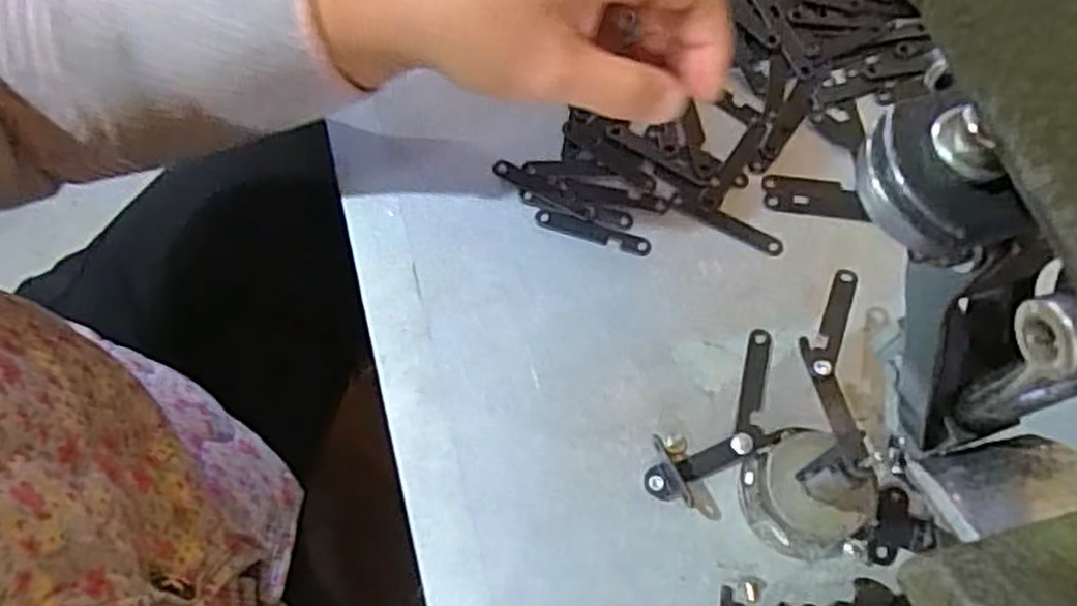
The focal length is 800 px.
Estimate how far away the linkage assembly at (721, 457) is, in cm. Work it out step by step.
Edges: (770, 335), (648, 494)
Physical span ~ 7.9 cm
Span in pixels = sqrt((770 - 648)**2 + (494 - 335)**2) = 200 px
Distance = focal length * physical span / span in pixels = 800 * 7.9 / 200 = 31.6 cm
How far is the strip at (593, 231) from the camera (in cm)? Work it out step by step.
Edges: (534, 215), (651, 248)
Physical span ~ 5.3 cm
Span in pixels = sqrt((651 - 534)**2 + (248 - 215)**2) = 122 px
Distance = focal length * physical span / span in pixels = 800 * 5.3 / 122 = 34.8 cm
